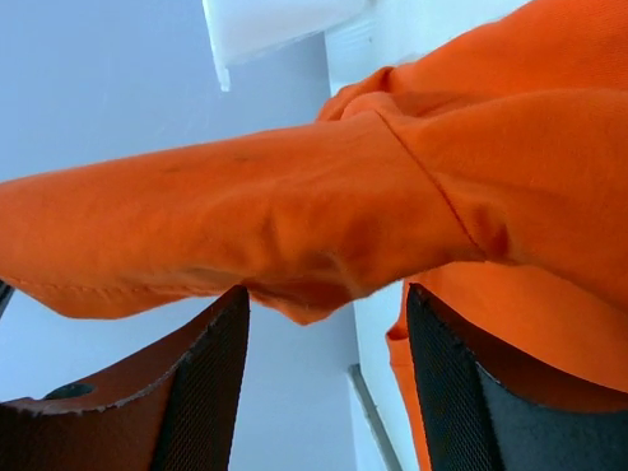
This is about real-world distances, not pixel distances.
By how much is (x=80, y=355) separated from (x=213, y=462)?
0.60 m

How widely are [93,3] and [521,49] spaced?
1.655 ft

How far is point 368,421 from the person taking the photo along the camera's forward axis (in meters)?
0.58

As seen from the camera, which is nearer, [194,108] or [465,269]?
[465,269]

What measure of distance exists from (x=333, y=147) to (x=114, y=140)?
495mm

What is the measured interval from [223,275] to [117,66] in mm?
491

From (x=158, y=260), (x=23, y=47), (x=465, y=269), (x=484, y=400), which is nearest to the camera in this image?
(x=484, y=400)

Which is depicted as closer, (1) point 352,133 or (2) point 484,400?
(2) point 484,400

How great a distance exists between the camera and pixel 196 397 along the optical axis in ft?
0.29

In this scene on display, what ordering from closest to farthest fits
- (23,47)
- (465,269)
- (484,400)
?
(484,400) < (465,269) < (23,47)

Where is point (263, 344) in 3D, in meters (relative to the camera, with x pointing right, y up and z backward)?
(-0.066, -0.142, -0.662)

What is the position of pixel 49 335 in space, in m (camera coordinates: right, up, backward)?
(-0.317, -0.120, -0.610)

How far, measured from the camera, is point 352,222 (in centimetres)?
11.1

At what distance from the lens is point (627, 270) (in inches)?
3.63

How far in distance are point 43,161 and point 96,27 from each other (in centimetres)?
15.5

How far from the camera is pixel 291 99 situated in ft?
1.88

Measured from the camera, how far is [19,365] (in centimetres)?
61.5

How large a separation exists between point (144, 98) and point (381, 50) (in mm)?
325

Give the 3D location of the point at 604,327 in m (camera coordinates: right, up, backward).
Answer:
(0.082, -0.026, -0.138)

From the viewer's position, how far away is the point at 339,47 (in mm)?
454

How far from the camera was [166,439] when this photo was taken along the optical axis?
0.07 metres

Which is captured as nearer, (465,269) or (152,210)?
(152,210)

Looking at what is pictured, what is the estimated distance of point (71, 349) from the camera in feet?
2.04
